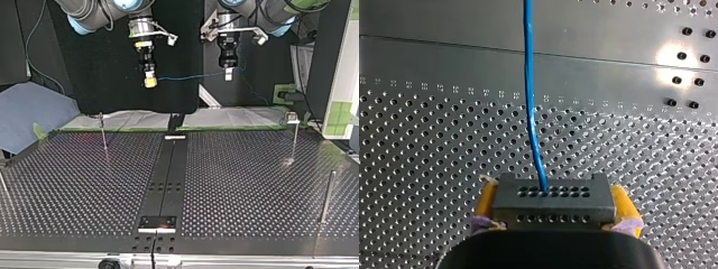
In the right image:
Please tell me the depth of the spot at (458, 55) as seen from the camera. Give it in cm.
44
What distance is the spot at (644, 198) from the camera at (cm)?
49
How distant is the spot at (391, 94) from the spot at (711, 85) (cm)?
42
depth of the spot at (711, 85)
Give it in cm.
44
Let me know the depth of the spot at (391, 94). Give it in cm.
45
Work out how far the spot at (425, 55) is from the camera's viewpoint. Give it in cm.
44
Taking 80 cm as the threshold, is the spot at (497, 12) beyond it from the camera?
no
